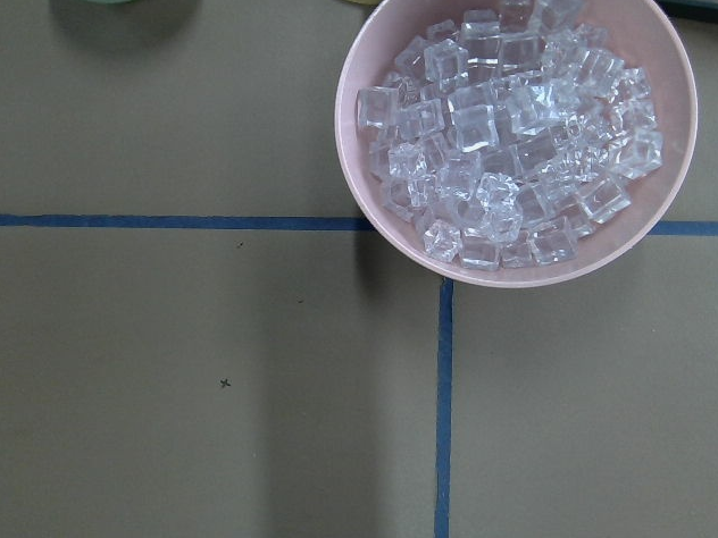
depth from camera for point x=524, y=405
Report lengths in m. 0.383 m
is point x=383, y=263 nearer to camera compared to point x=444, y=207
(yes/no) no
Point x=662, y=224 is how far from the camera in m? 0.380 m
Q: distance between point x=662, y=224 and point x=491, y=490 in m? 0.231 m
